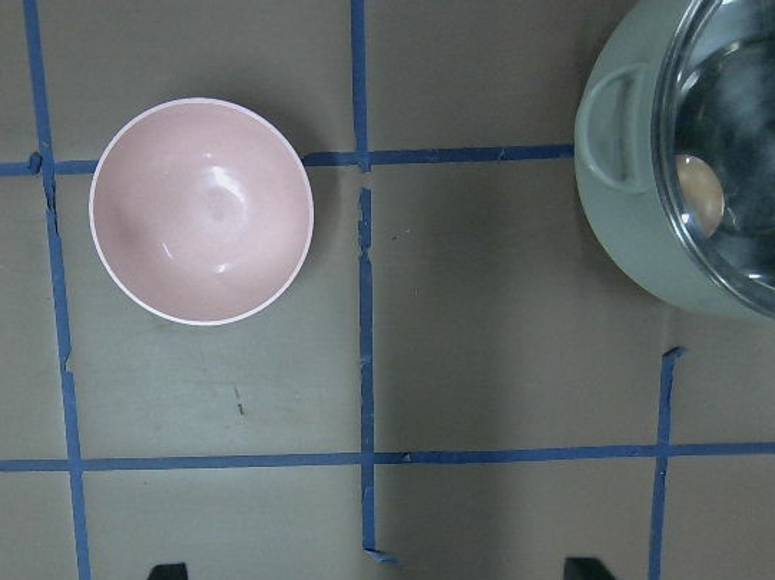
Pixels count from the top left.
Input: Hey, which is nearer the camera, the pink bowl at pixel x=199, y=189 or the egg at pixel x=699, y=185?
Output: The egg
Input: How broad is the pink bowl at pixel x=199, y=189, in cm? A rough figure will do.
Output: ~15 centimeters
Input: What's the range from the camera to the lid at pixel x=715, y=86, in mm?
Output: ~443 millimeters
